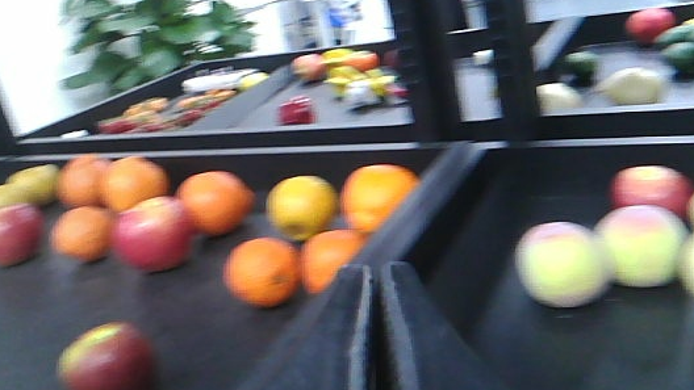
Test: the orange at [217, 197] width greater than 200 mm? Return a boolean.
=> False
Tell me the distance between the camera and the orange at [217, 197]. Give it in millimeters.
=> 895 mm.
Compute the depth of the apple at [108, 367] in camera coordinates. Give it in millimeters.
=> 542 mm.
